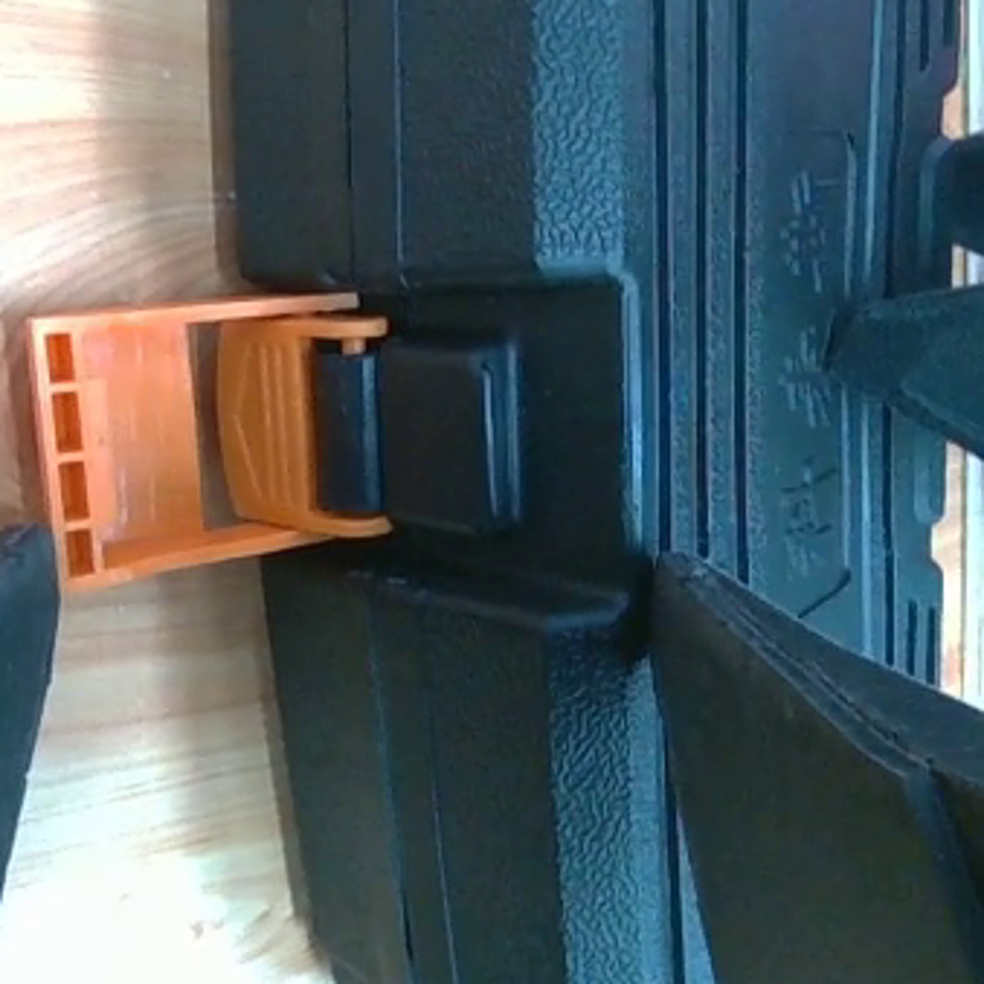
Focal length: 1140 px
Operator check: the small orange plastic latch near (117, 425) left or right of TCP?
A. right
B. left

B. left

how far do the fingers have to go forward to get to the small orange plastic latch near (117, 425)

0.7 in.

